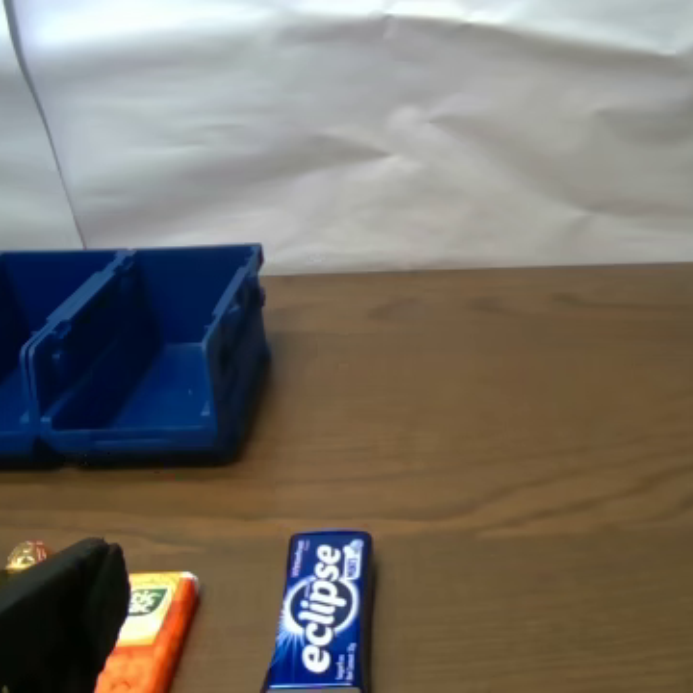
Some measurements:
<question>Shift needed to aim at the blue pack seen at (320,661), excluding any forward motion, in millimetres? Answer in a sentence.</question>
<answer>Pointing the fingers straight at the blue pack seen at (320,661) calls for a shift of 43 millimetres to the left and 147 millimetres down.</answer>
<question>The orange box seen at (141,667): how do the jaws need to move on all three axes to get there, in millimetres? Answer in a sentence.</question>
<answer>My fingers reach the orange box seen at (141,667) once I move 116 millimetres to the left, 156 millimetres down and 85 millimetres forward.</answer>
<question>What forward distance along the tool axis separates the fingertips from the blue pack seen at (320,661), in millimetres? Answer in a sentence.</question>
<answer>In the gripper's forward direction, the gap from the tips to the blue pack seen at (320,661) measures 84 millimetres.</answer>
